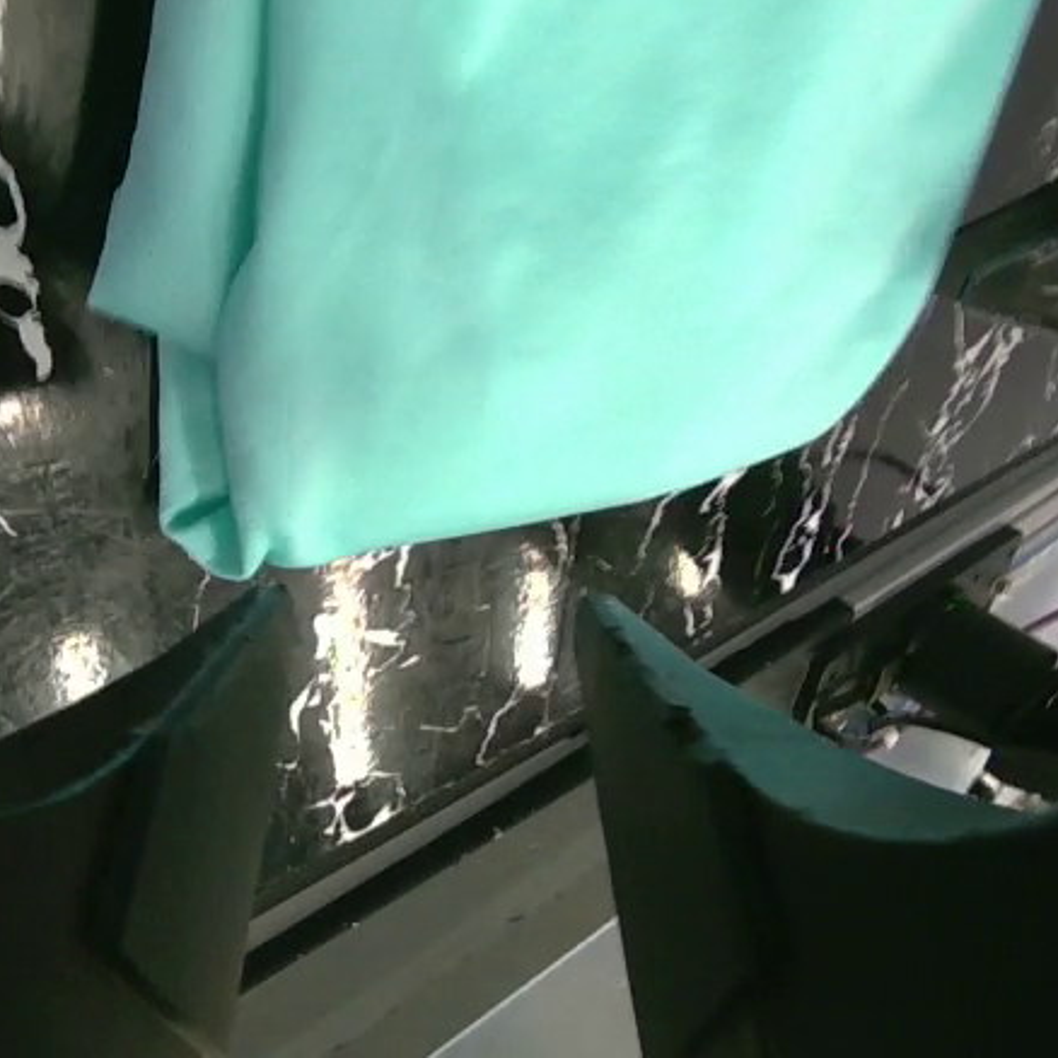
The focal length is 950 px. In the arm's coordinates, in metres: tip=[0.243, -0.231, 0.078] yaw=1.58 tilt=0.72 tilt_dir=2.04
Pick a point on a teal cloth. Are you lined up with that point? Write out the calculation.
Teal cloth: at (530, 211)
Spot straight below the gripper: (298, 493)
Gap right in the image: about 0.050 m
Gap up in the image: about 0.046 m
Image right, in the arm's axes = (cos(yaw), sin(yaw)) = (cos(1.58), sin(1.58)) = (-0.009, 1.000)
Image up, in the arm's axes = (-sin(yaw), cos(yaw)) = (-1.000, -0.009)
Move = gap right * image right + gap up * image up = 0.050 * (-0.009, 1.000) + 0.046 * (-1.000, -0.009) = (-0.046, 0.050) m
New position = tip + move = (0.243, -0.231) + (-0.046, 0.050) = (0.197, -0.181) m
Distance to move = sqrt((-0.046)^2 + 0.050^2) = 0.068 m
Lined up (within 0.02 m)? 0.068 >= 0.02, so no
